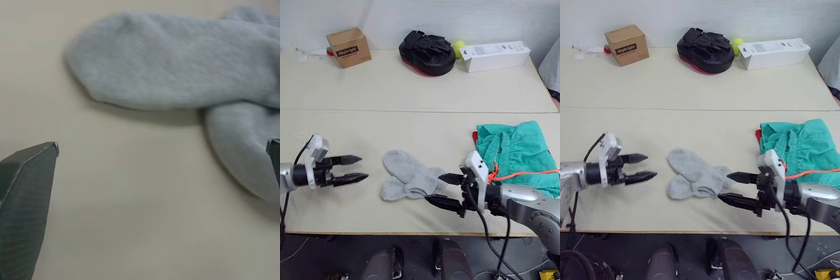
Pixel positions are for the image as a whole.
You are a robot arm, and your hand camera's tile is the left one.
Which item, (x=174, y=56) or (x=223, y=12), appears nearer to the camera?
(x=174, y=56)

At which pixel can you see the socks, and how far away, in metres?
(199, 75), 0.174 metres

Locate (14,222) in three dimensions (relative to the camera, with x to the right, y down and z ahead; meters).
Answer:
(-0.027, 0.018, 0.065)

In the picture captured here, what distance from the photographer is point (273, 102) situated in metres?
0.182

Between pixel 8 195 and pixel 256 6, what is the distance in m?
0.291

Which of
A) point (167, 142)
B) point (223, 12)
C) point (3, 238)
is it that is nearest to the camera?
point (3, 238)

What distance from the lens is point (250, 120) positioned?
0.172 metres

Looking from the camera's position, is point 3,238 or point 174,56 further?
point 174,56

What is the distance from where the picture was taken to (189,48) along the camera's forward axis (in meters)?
0.181

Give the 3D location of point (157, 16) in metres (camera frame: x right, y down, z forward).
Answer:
(0.011, -0.076, 0.187)

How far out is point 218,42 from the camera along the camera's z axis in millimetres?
186

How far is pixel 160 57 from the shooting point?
17.5 centimetres

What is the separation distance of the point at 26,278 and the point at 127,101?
10.4cm

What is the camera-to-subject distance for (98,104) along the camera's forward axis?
0.155 m

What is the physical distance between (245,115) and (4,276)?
0.148 meters

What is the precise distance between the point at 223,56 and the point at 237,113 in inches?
1.45

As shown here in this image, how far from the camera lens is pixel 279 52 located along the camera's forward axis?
186 mm

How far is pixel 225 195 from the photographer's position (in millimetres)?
153
